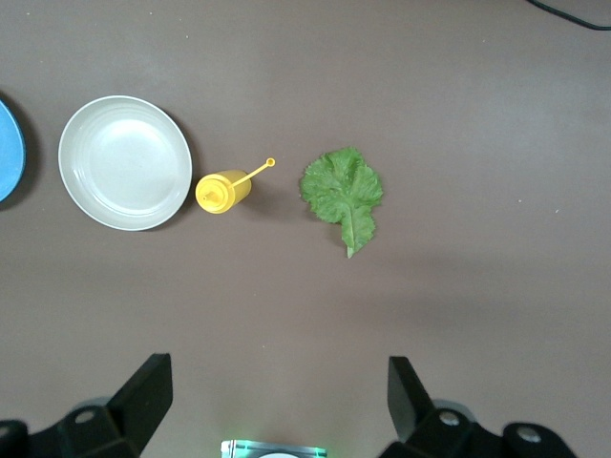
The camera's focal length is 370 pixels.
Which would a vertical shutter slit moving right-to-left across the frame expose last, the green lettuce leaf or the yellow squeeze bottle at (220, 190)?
the yellow squeeze bottle

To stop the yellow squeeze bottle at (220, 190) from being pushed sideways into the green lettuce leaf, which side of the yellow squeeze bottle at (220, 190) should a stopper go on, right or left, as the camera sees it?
right

